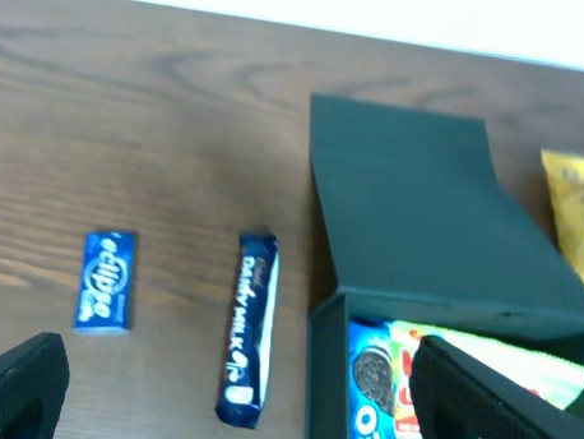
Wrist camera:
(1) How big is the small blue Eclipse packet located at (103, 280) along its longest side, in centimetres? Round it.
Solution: It's 8 cm long.
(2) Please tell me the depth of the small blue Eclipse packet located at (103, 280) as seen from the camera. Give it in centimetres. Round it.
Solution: I'd say 32 cm.
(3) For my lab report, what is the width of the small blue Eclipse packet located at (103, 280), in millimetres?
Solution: I'd put it at 40 mm.
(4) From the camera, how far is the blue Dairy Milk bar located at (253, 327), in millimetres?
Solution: It's about 315 mm away.
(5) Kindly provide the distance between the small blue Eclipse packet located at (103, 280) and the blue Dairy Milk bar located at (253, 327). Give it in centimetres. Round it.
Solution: Close to 12 cm.
